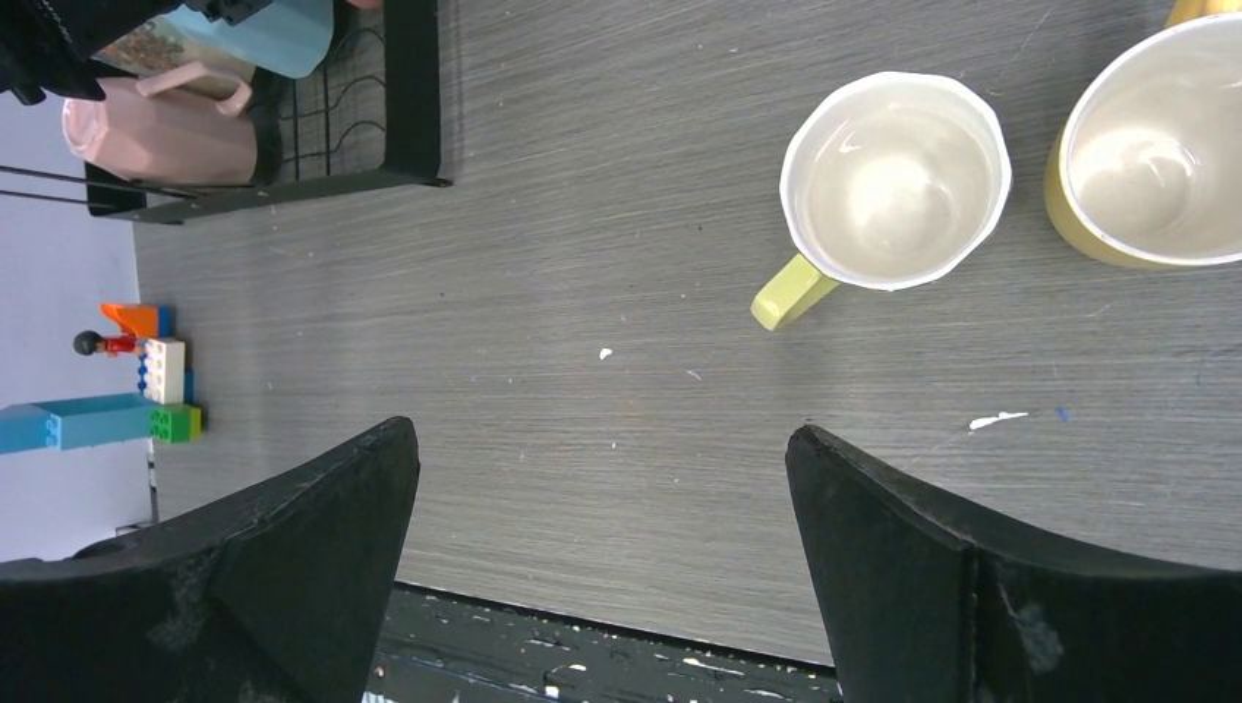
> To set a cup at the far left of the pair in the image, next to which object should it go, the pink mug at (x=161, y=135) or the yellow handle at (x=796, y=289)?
The pink mug.
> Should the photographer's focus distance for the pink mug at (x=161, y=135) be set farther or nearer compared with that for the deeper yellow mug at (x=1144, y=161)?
Farther.
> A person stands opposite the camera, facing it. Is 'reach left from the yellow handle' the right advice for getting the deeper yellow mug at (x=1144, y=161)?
Yes.
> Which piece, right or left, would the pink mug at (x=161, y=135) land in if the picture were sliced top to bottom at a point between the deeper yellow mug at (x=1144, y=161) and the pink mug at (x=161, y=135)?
Left.
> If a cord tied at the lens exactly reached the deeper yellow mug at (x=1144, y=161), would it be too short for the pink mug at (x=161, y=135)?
Yes.
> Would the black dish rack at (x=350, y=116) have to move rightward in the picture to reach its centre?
Yes.
